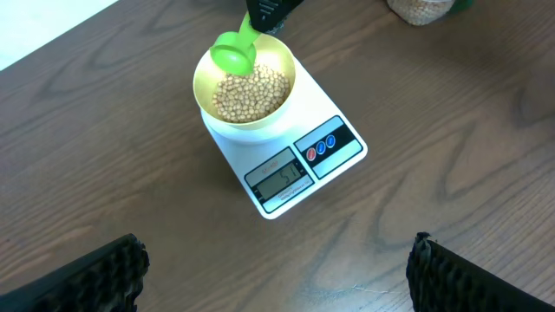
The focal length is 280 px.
Does the scoop appear on the right-hand side relative to the gripper? True or false?
false
Does the white scale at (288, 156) appear on the right-hand side relative to the gripper? True or false?
true
How far left/right must the TCP travel to sit in line with the pale yellow bowl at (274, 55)? Give it in mm. Reply in plain English.
7 mm to the left to line up with the pale yellow bowl.
How much more forward travel do the fingers need to be level with the white scale? Give it in mm. Tell me briefly.
Roughly 237 mm ahead of the tips.
Looking through the wrist camera, do I go up or down to face the pale yellow bowl head-on? Tell me briefly.
Move the hand up.
In the robot's wrist image, does the tool tip move up or down to aim at the scoop? Tell me briefly.
Shift up, then it points at the scoop.
distance from camera to the scoop? Give it in mm. Tell me briefly.
About 266 mm.
What's the along-axis gap between the gripper tips and the pale yellow bowl? Give it in mm. Tell me briefly.
Still 289 mm.
